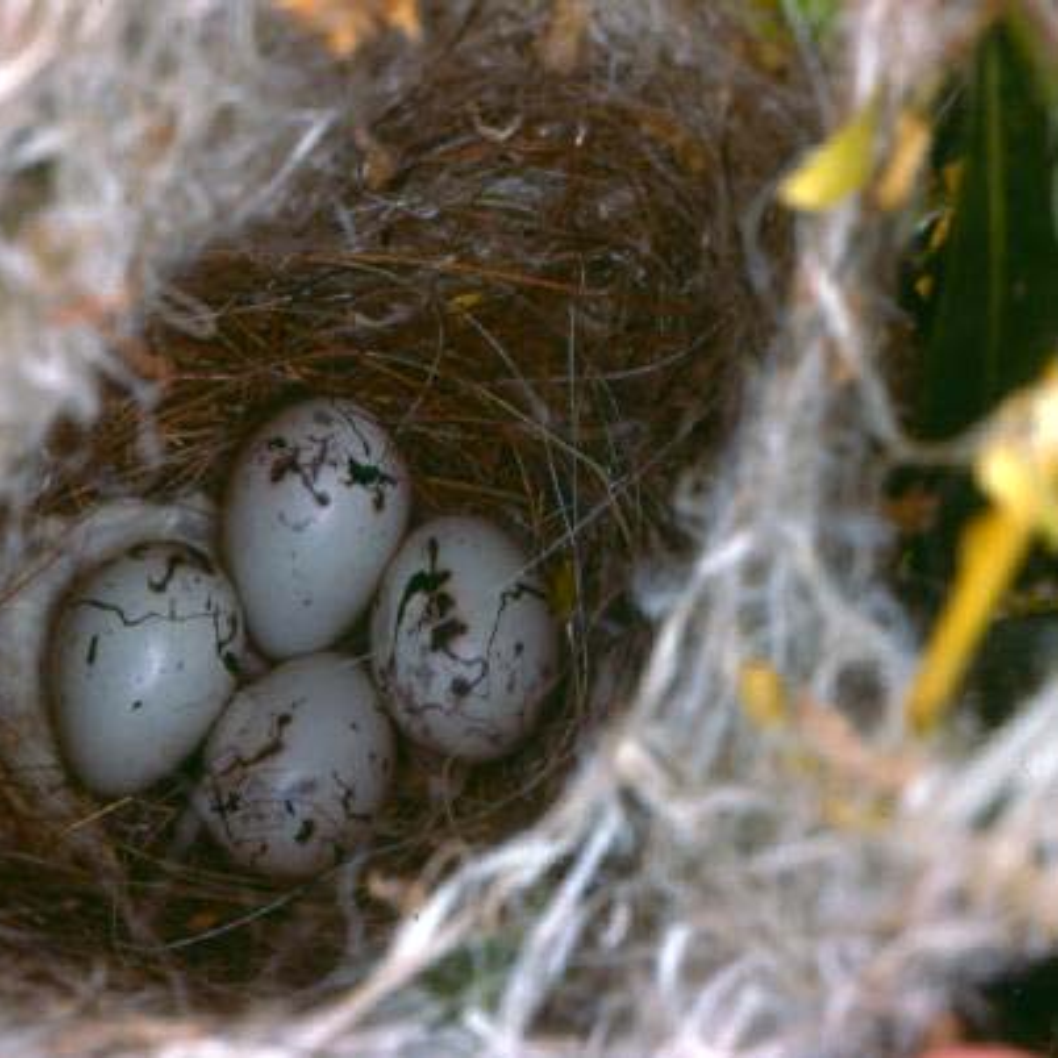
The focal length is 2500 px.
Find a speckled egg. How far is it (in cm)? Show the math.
Pixel: (311, 522)
Endpoints: (280, 656), (340, 401)
Apparent span = √((340 - 280)² + (656 - 401)²) = 262 px
Actual span ≈ 2.5 cm
Distance = focal length × actual span / apparent span = 2500 × 2.5 / 262 = 23.9 cm
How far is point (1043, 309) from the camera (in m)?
0.187
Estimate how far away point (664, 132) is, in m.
0.217
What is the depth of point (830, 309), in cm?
17.6
